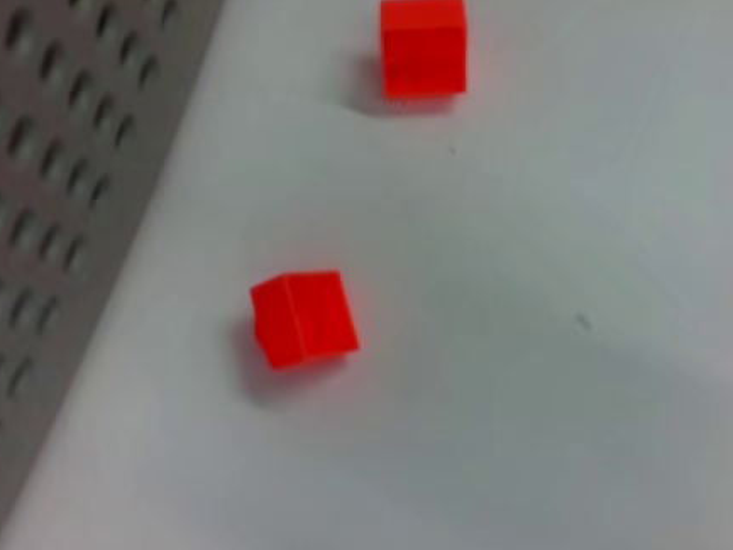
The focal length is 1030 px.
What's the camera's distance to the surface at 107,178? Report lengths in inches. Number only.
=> 6.3
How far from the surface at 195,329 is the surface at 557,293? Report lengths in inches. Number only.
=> 2.7
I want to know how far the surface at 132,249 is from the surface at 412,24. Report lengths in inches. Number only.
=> 2.7
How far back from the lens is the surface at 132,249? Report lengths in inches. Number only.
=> 7.8
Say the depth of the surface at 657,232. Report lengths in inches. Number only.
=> 7.7
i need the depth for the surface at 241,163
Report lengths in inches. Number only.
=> 7.9
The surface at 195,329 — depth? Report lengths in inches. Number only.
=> 7.8
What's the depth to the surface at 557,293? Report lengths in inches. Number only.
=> 7.6
